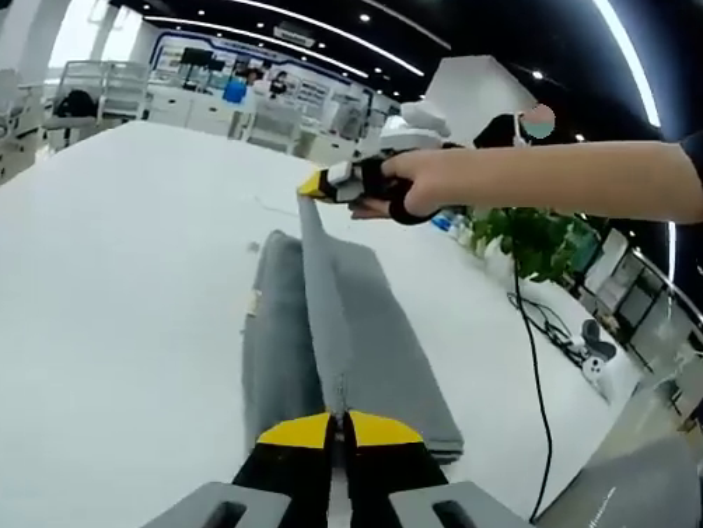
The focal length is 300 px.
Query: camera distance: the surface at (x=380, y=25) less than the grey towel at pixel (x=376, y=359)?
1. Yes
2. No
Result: 2.
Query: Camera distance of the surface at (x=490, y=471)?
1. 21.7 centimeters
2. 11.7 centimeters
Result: 1.
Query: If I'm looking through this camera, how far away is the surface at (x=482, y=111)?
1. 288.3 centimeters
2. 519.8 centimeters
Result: 1.
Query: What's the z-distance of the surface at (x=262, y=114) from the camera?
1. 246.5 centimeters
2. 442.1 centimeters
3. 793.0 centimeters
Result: 1.
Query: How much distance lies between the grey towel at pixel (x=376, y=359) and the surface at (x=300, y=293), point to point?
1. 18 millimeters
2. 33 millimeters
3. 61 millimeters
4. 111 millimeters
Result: 4.
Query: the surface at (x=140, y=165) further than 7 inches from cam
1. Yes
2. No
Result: 1.
